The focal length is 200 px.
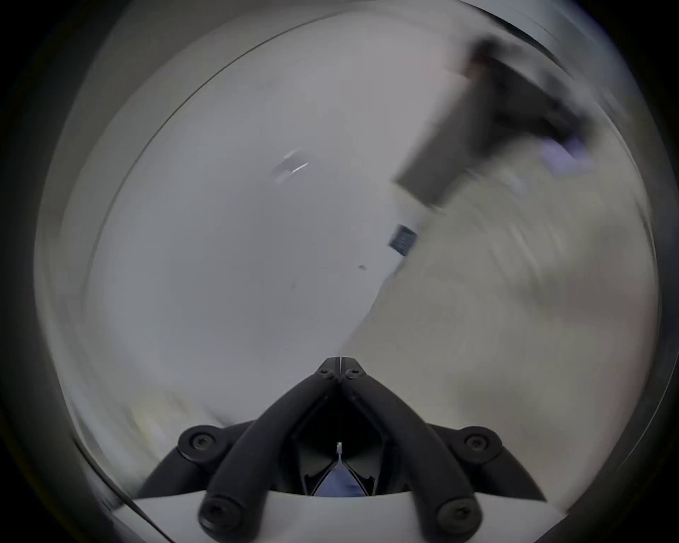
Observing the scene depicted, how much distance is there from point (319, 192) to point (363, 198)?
0.939 feet

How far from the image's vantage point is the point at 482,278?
0.45 m

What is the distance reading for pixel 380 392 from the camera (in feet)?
0.24

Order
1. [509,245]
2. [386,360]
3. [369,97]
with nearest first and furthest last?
[509,245], [386,360], [369,97]

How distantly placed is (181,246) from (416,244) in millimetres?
1602

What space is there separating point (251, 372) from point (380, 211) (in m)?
1.39

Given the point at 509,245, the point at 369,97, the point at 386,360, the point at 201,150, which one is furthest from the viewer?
the point at 369,97

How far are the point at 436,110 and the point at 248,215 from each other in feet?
6.04

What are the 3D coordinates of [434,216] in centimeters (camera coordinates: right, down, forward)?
(57.2, -33.5, 110.0)

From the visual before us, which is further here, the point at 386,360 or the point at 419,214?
the point at 419,214

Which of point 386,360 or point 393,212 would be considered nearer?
point 386,360

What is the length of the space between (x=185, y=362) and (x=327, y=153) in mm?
1882

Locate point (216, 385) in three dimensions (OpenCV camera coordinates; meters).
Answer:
(-0.935, 0.855, 1.171)

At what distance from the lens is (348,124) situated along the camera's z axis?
4.022 feet

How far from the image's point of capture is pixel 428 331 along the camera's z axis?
52.0 centimetres

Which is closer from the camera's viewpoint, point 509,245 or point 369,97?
point 509,245

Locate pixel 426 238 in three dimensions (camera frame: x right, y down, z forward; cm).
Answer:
(47.5, -18.4, 103.0)

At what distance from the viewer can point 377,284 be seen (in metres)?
1.24

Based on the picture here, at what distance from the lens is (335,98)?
1.22 meters

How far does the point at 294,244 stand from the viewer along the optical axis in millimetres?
1210

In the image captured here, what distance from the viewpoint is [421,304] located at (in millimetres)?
657

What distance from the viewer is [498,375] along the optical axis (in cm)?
24.7

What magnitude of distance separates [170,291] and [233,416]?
3.570ft
